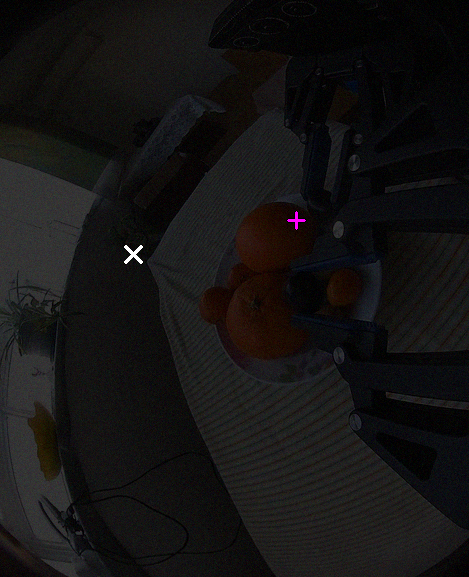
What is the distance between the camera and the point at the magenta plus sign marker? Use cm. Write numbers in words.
seventeen centimetres
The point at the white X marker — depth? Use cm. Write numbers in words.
eighty centimetres
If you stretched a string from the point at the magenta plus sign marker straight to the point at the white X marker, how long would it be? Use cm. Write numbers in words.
seventy-nine centimetres
